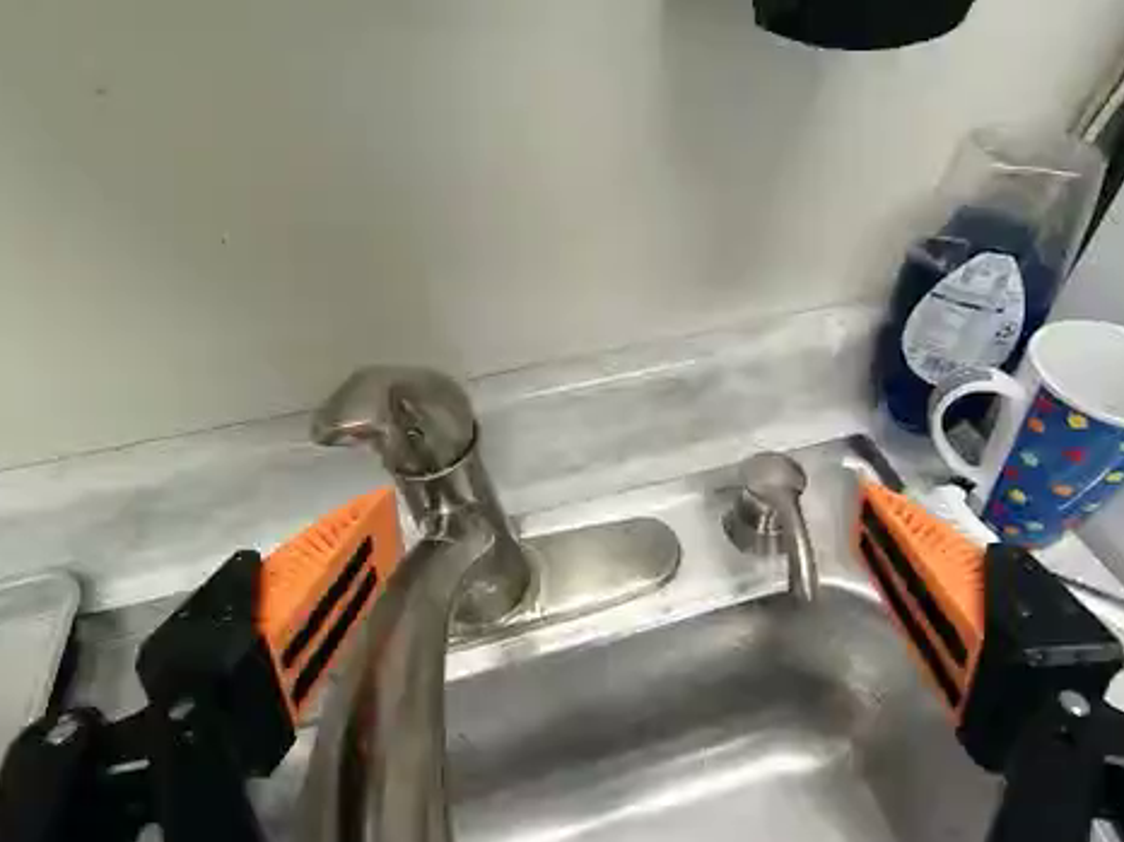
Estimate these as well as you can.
Along its longest axis, how long is the soap bottle? -> 21.3 centimeters
Guess how far the blue mug is from the lens. -> 32.0 centimeters
i need the depth for the soap bottle -> 34.7 centimeters
Distance, the soap bottle located at x=975, y=285 to the blue mug located at x=1098, y=399? -> 9.0 centimeters
